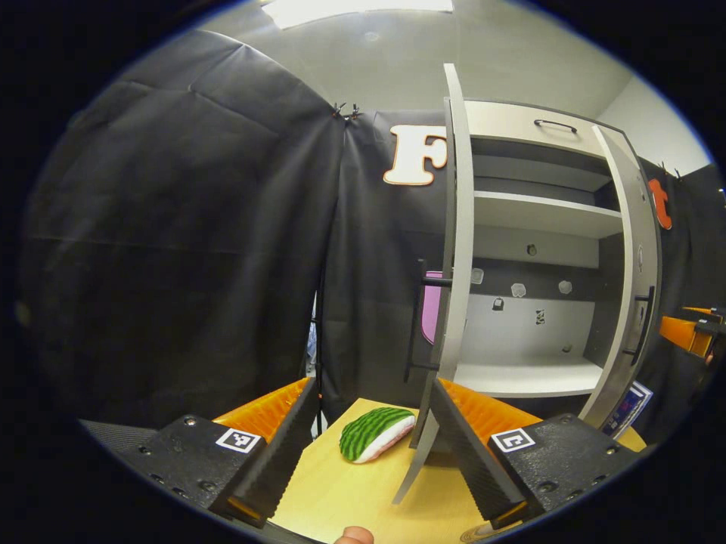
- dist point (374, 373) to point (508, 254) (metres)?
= 0.646
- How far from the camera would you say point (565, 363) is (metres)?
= 0.457
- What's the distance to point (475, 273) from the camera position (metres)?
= 0.627
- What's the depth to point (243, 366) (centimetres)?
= 47.6
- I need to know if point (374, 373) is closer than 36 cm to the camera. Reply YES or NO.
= NO
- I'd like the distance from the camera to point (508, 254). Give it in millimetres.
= 591
